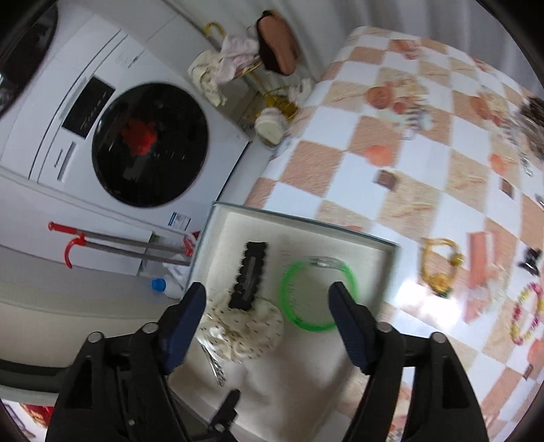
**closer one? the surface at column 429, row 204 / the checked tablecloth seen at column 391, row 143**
The surface at column 429, row 204

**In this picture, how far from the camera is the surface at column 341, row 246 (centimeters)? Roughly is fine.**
20 centimeters

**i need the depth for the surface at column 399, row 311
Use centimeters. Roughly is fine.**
16 centimeters

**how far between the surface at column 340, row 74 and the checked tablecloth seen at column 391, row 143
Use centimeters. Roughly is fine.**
16 centimeters

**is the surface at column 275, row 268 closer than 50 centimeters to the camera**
Yes

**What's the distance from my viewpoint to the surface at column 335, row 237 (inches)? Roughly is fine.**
8 inches

